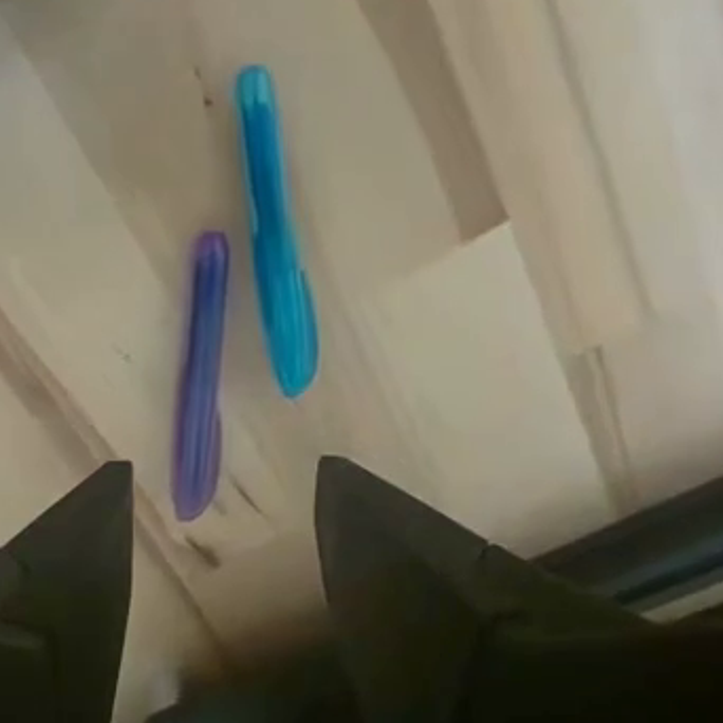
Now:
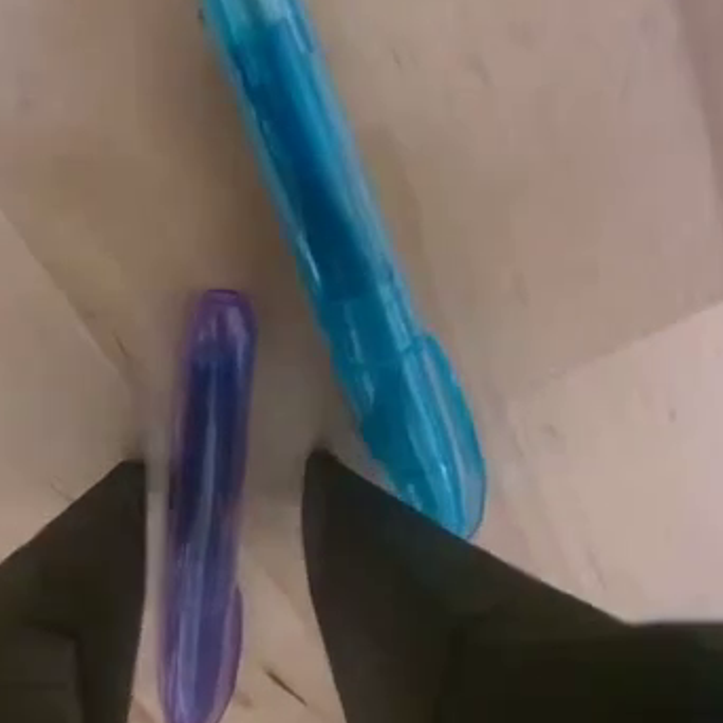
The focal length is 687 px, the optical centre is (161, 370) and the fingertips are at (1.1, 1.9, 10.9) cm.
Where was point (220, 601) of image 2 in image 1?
[208, 417]
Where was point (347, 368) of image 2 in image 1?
[262, 277]
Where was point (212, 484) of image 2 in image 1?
[208, 342]
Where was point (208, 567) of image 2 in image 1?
[202, 392]
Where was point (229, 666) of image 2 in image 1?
[212, 467]
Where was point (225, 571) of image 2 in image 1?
[211, 396]
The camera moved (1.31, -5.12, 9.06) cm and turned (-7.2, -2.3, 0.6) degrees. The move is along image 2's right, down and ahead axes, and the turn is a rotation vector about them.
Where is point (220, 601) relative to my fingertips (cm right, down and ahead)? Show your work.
In image 1: (208, 417)
Lens distortion: small
Corrected for the turn = (208, 417) rotated by (7.2, 2.3, -0.6) degrees = (236, 330)
Parallax in y = 330 − 601 = -271 px
Pixels from centre = 330 − 370 = -40 px
Depth = (focal length × move down − pixels from centre × move ahead) / parallax = (687 × (-5.12) − (-40) × 9.06) / (-271) = (-3517.44 − (-362.4)) / (-271) = -3155.04 / (-271) = 11.6 cm
Right of the camera = (x − centre x) × depth / focal length = (220 − 161) × 11.6 / 687 = 1.0 cm
Down from the camera = (y − centre y) × depth / focal length = (601 − 370) × 11.6 / 687 = 3.9 cm
From the fingertips = (right, down, depth) − fingertips = (1.0, 3.9, 11.6) − (1.1, 1.9, 10.9) = (-0.1, 2.0, 0.7) cm
If I closed now, would that point be between the fingertips? no
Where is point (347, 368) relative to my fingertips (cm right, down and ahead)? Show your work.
In image 1: (262, 277)
Lens distortion: small
Corrected for the turn = (262, 277) rotated by (7.2, 2.3, -0.6) degrees = (292, 185)
Parallax in y = 185 − 368 = -183 px
Pixels from centre = 185 − 370 = -185 px
Depth = (focal length × move down − pixels from centre × move ahead) / parallax = (687 × (-5.12) − (-185) × 9.06) / (-183) = (-3517.44 − (-1676.1)) / (-183) = -1841.34 / (-183) = 10.1 cm
Right of the camera = (x − centre x) × depth / focal length = (347 − 161) × 10.1 / 687 = 2.7 cm
Down from the camera = (y − centre y) × depth / focal length = (368 − 370) × 10.1 / 687 = 0.0 cm
From the fingertips = (right, down, depth) − fingertips = (2.7, 0.0, 10.1) − (1.1, 1.9, 10.9) = (1.6, -1.9, -0.8) cm
If I closed now, would that point be between the fingertips? no
